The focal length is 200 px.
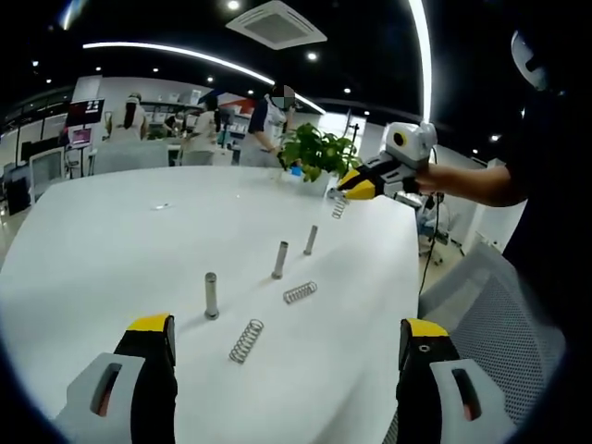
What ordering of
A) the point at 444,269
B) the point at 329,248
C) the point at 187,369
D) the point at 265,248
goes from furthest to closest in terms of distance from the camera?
the point at 444,269, the point at 329,248, the point at 265,248, the point at 187,369

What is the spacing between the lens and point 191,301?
20.1 centimetres

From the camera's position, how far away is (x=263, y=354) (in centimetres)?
16.4

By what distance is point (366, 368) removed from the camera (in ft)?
0.534

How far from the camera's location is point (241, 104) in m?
4.555

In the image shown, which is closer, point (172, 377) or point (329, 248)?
point (172, 377)

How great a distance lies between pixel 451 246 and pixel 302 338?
5.417 metres

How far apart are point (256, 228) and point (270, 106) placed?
130.2 centimetres

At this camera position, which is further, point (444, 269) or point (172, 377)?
point (444, 269)

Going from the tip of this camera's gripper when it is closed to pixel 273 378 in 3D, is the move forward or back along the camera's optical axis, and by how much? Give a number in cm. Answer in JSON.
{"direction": "forward", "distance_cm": 2.5}

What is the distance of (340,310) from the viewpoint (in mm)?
248

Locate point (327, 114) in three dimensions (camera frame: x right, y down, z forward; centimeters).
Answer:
(100.7, -332.4, 487.6)

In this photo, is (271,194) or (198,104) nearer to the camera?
(271,194)

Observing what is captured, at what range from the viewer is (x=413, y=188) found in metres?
0.290

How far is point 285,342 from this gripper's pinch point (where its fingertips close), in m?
0.093

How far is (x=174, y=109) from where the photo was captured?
3.440m

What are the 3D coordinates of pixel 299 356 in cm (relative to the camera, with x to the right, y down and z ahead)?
(0.6, 13.0, 17.0)

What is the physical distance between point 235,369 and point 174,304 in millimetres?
105

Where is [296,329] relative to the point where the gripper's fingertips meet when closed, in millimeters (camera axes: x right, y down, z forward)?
(1, 56, 88)

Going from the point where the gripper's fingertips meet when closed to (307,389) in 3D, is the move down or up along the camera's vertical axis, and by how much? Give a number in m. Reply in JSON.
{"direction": "down", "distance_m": 0.088}

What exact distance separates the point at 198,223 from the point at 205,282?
0.258m

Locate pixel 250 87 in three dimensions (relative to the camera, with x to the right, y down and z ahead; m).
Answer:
(-1.154, -3.845, 4.182)

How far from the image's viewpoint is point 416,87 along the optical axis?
240.3cm

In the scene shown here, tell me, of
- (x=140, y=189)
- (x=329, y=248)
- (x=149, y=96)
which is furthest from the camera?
(x=149, y=96)

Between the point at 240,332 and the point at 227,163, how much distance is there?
328.4 cm

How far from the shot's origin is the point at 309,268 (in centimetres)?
33.1

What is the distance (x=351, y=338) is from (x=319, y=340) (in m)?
0.043
